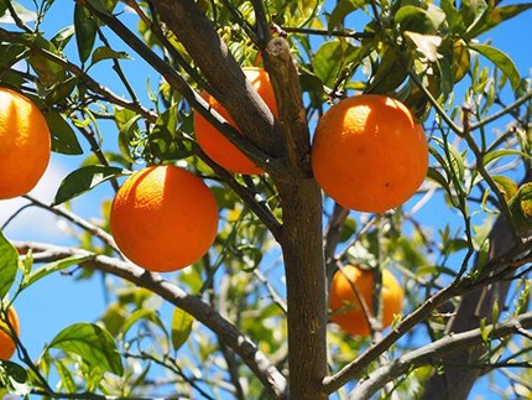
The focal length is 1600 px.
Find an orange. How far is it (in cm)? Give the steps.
Pixel: (369, 152)
Endpoints: (337, 104), (403, 202)
Span in pixels = sqrt((403 - 337)^2 + (202 - 104)^2) = 118 px
Physical span ≈ 7.3 cm
Depth = focal length * physical span / span in pixels = 1600 * 7.3 / 118 = 99.0 cm
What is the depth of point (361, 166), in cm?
98.2
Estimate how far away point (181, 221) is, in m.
1.068
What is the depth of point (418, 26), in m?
0.978
